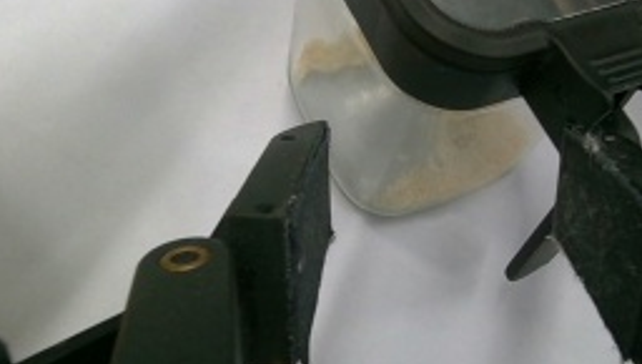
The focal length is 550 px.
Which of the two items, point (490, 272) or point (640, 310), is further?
point (490, 272)

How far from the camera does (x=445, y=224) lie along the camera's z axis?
0.587 ft

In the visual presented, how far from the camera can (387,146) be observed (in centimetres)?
15.0

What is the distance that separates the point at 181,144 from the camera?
0.18 meters

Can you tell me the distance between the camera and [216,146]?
0.18 m

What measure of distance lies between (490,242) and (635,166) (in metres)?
0.10

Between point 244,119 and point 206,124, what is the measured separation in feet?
0.04

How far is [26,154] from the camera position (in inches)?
6.83

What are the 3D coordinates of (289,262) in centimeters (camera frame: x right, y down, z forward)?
(-0.4, 1.1, 7.7)

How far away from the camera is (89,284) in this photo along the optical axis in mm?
159

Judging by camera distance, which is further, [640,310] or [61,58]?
[61,58]

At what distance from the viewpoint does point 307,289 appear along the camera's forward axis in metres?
0.09

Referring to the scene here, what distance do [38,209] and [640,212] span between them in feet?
0.51

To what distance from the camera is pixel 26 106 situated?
0.18 m

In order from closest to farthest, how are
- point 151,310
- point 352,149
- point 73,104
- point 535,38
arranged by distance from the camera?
point 151,310 → point 535,38 → point 352,149 → point 73,104

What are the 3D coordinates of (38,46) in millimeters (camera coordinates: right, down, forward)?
(-92, -45, 191)

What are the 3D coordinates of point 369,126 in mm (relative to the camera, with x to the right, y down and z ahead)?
(14, -15, 149)

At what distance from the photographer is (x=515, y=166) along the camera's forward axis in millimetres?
191

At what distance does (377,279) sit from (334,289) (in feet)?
0.04

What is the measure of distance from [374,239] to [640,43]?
0.10 meters

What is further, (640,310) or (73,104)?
(73,104)

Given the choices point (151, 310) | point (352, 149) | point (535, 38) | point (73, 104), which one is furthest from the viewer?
point (73, 104)
